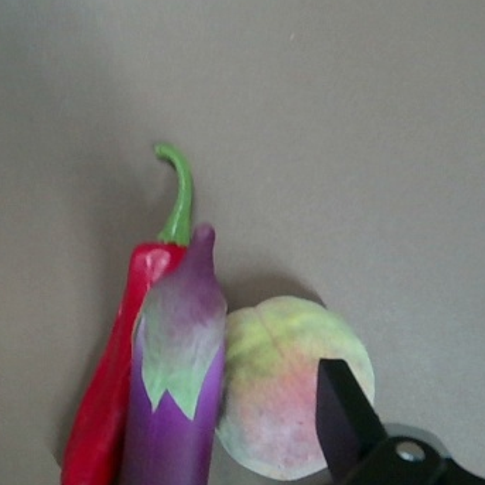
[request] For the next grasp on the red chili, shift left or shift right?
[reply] Left.
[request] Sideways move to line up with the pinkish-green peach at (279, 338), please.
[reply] Right: 4.6 cm.
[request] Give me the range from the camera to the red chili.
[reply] 24.8 cm.
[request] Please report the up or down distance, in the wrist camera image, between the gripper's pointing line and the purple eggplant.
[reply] Up: 0.6 cm.
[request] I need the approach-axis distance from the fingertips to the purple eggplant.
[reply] 2.5 cm.
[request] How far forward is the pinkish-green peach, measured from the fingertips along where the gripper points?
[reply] 5.6 cm.
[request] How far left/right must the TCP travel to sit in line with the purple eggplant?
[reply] Right: 0.6 cm.
